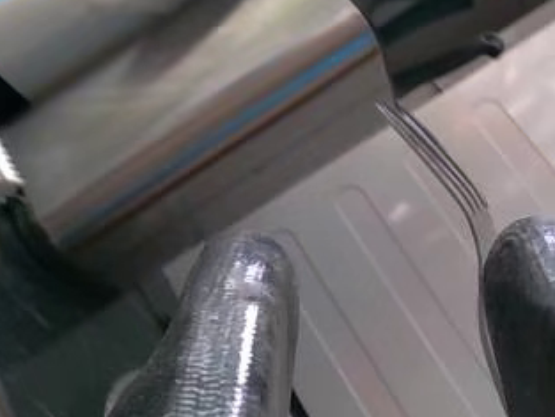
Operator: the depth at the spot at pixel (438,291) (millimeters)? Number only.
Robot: 662
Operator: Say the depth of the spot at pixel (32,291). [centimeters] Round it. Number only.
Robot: 37
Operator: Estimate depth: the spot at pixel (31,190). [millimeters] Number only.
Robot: 409
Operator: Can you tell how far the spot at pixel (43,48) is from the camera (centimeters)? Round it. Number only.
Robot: 43
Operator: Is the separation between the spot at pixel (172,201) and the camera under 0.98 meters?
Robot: yes
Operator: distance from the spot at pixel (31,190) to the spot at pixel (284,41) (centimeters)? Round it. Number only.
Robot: 17
